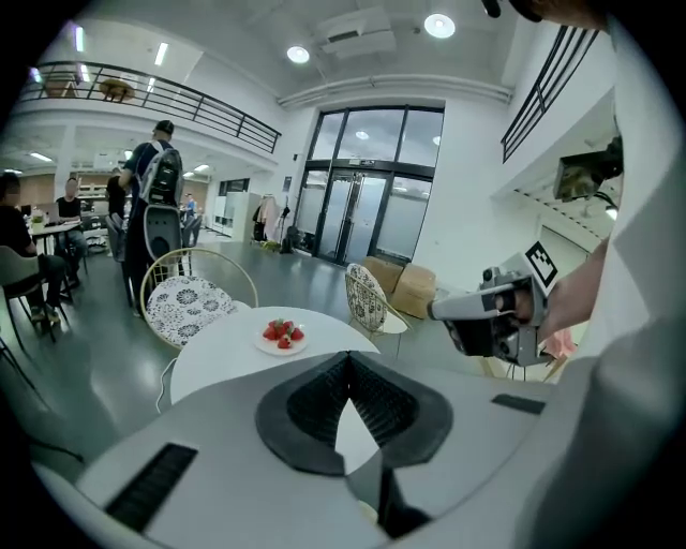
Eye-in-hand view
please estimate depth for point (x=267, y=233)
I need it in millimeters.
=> About 3856 mm.
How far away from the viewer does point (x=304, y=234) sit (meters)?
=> About 4.219 m.
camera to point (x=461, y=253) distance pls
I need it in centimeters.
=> About 275.7 cm.
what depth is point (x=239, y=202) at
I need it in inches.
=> About 154.2 in.
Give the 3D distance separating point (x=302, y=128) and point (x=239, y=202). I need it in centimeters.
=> About 273.2 cm.
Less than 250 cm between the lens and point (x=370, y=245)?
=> No.
